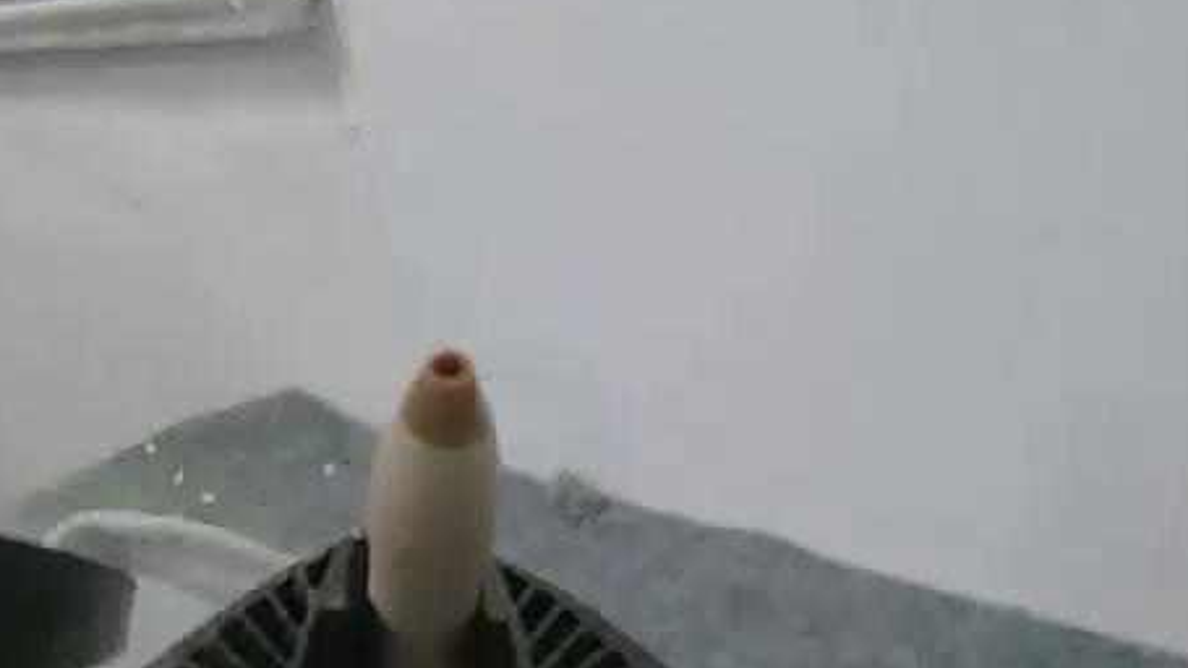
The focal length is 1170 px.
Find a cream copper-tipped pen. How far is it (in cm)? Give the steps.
Location: (437, 450)
Edge pixels: (372, 605), (474, 610)
Span in the image = sqrt((474 - 372)**2 + (610 - 605)**2) = 102 px
True span ~ 1.0 cm
Distance from the camera = focal length * true span / span in the image = 1170 * 1.0 / 102 = 11.5 cm
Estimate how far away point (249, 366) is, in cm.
81.1
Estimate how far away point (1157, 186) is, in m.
0.395
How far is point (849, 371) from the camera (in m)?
0.495
